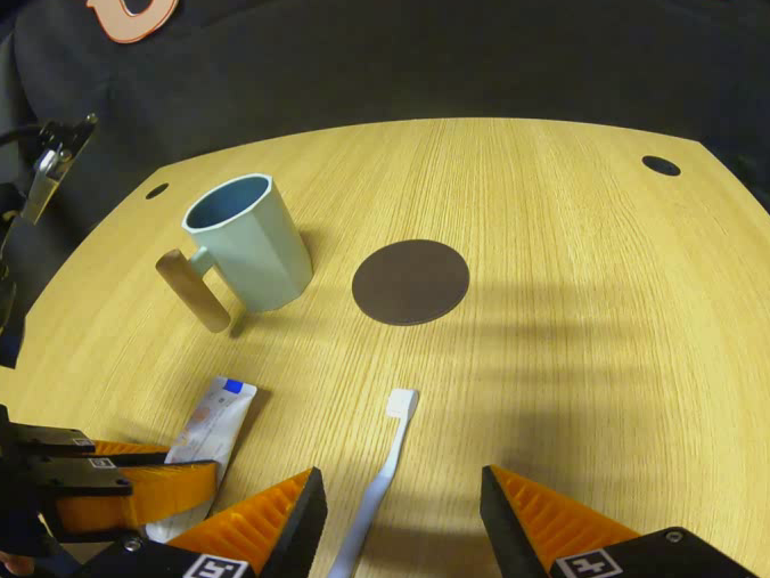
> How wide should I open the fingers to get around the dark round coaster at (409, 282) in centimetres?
7.7
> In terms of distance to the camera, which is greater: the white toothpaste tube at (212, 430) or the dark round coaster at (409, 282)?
dark round coaster
